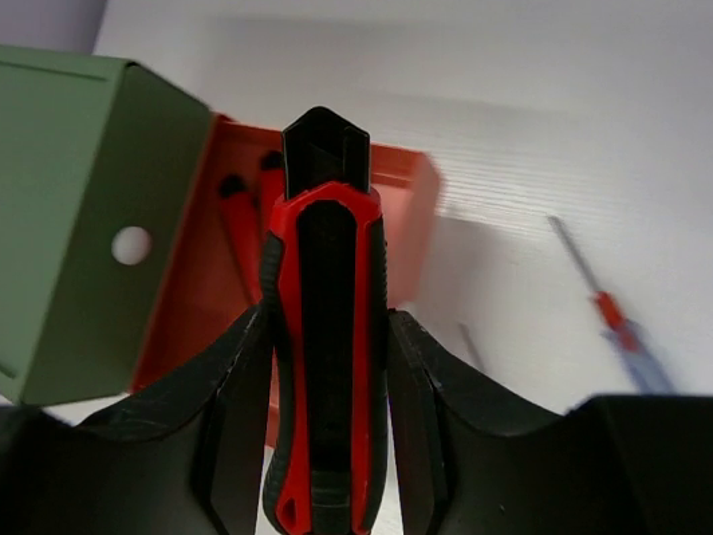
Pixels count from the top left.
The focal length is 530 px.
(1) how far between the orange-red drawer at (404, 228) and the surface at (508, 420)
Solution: Just about 8.8 inches.
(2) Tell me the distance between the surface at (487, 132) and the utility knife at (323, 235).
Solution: About 12.2 inches apart.
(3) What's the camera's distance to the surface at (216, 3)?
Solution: It's roughly 21.3 inches from the lens.
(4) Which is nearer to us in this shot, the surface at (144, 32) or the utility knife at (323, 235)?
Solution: The closer one is the utility knife at (323, 235).
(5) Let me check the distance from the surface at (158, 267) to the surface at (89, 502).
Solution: The distance is about 11.1 inches.
